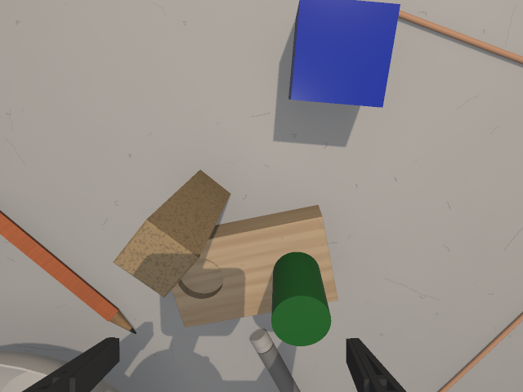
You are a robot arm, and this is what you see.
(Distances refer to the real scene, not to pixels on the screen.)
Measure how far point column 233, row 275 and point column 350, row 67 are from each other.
about 13.1 centimeters
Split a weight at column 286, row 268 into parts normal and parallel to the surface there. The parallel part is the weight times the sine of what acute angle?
about 90 deg
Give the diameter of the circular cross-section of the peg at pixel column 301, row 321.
about 2.8 centimeters
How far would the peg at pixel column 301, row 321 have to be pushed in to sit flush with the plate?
about 4.4 centimeters
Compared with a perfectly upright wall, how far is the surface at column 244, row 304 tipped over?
about 90 deg
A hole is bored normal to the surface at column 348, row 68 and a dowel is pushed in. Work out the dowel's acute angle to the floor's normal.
about 0 deg
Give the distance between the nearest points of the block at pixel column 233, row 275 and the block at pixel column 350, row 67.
about 6.2 centimeters
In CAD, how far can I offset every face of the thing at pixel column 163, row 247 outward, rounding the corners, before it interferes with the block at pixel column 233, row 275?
about 0.5 centimeters
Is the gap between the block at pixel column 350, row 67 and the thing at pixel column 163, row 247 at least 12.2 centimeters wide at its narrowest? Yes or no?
no
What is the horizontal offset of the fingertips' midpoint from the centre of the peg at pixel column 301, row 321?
about 2.9 centimeters
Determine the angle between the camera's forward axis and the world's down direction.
about 17 deg
